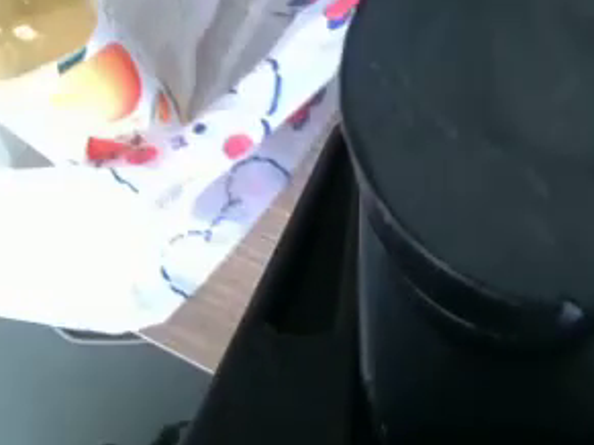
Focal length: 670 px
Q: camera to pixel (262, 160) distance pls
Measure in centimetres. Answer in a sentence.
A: Seen from the camera, pixel (262, 160) lies at a depth of 34.2 centimetres.
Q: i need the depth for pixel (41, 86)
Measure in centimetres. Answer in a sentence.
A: From the lens, pixel (41, 86) is about 27.9 centimetres away.
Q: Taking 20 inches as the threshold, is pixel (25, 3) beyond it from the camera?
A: no
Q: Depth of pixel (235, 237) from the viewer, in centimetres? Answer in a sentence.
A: From where the picture was taken, pixel (235, 237) is about 35.0 centimetres away.
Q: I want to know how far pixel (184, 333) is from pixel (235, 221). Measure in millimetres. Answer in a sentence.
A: The direct distance between pixel (184, 333) and pixel (235, 221) works out to 60 millimetres.
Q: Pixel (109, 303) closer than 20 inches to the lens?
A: yes
